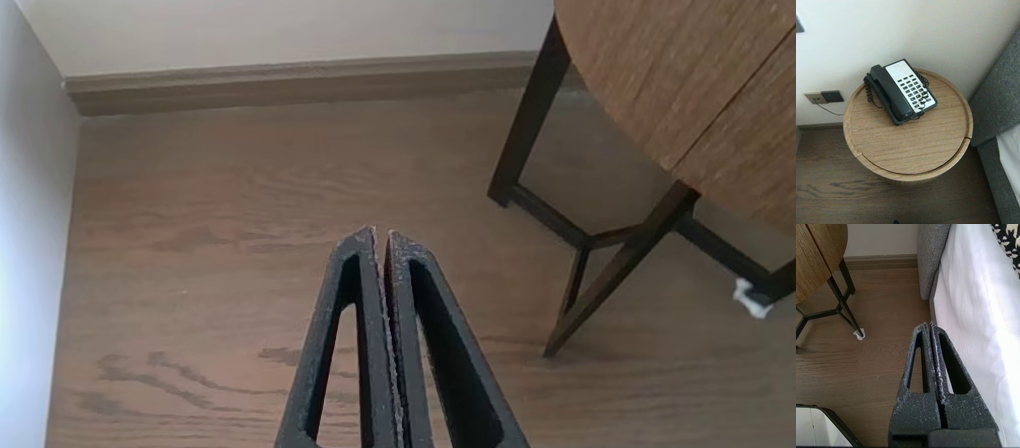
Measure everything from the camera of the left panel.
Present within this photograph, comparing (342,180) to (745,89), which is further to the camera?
(342,180)

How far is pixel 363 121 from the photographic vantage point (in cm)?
103.6

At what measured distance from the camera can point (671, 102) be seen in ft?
1.45

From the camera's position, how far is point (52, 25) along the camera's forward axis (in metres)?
0.86

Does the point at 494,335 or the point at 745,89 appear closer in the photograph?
the point at 745,89

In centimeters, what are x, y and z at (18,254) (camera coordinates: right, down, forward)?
(-47.2, 3.7, 77.5)

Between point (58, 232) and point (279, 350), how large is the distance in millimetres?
360

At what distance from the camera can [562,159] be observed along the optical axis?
104.4cm

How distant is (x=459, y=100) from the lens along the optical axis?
3.455ft

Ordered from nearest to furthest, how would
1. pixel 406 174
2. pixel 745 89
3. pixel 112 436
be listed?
pixel 745 89 < pixel 112 436 < pixel 406 174

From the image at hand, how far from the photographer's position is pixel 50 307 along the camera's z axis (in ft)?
2.83

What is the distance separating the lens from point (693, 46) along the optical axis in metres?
0.41

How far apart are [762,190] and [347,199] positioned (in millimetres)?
630

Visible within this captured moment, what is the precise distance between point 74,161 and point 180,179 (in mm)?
164

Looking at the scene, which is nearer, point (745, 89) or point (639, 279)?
point (745, 89)

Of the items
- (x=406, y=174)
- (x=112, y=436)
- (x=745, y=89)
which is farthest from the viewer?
(x=406, y=174)

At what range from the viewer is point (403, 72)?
1.01 m

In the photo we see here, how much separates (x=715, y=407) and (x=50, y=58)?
1011 millimetres

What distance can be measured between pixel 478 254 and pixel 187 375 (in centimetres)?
43.9

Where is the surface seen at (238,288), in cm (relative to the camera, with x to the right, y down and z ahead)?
(-22.9, 9.2, 92.2)

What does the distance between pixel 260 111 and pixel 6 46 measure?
0.37 meters

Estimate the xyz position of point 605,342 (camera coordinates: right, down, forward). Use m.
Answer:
(0.272, 0.160, 0.902)

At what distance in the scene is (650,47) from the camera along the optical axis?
1.433 feet
